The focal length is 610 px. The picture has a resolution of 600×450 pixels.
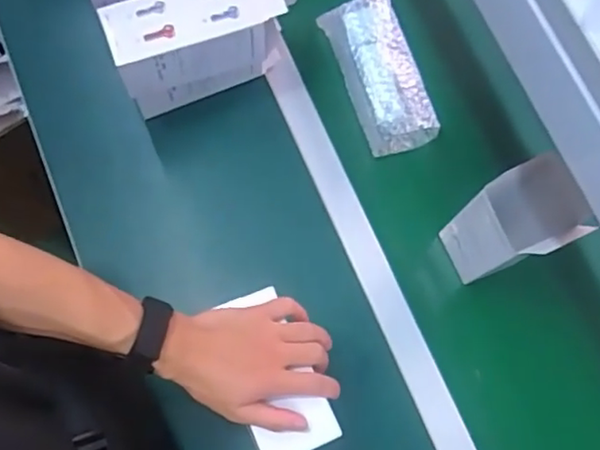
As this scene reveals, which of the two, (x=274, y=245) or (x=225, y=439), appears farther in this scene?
(x=274, y=245)

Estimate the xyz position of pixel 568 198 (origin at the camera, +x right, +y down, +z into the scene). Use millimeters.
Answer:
(273, -26, 622)

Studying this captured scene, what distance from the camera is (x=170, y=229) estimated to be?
2.460ft

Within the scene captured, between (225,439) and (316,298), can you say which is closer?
(225,439)

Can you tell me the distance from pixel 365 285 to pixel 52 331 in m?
0.388

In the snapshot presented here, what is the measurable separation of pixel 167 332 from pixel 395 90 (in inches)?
16.43

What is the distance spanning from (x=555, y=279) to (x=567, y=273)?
1.4 centimetres

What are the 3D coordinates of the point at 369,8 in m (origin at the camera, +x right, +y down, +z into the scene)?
(0.086, -0.266, 0.765)

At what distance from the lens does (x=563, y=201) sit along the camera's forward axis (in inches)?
24.64

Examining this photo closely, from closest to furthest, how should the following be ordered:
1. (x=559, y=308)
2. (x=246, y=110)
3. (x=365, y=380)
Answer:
(x=559, y=308) → (x=365, y=380) → (x=246, y=110)

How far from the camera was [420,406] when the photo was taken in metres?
0.700

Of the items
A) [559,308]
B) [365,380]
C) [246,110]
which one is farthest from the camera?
[246,110]

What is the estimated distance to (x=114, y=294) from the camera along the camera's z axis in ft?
1.539

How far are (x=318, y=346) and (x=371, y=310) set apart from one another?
20.7 centimetres

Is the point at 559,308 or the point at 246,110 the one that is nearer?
the point at 559,308

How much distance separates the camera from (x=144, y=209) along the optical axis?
75.6cm

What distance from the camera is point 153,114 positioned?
75.9 centimetres

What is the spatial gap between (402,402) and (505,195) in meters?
0.266

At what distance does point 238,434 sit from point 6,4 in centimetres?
64.0

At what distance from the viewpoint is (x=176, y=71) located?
674 millimetres

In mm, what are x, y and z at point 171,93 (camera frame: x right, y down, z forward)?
(-153, -155, 727)

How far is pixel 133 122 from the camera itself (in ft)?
2.521

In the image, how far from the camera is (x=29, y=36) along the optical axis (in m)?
0.816
